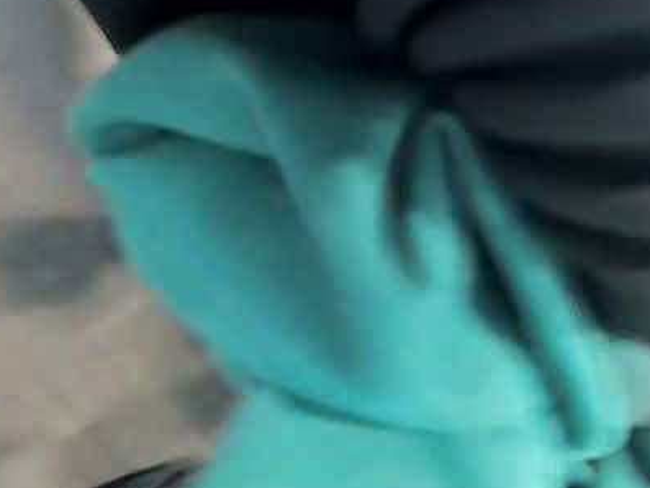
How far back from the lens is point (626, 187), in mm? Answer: 61 millimeters
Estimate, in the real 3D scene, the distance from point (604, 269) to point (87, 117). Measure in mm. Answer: 84 millimeters
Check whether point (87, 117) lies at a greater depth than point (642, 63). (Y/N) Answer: Y
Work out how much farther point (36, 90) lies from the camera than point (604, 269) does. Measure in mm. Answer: 491 millimeters
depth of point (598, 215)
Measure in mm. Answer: 65 millimeters
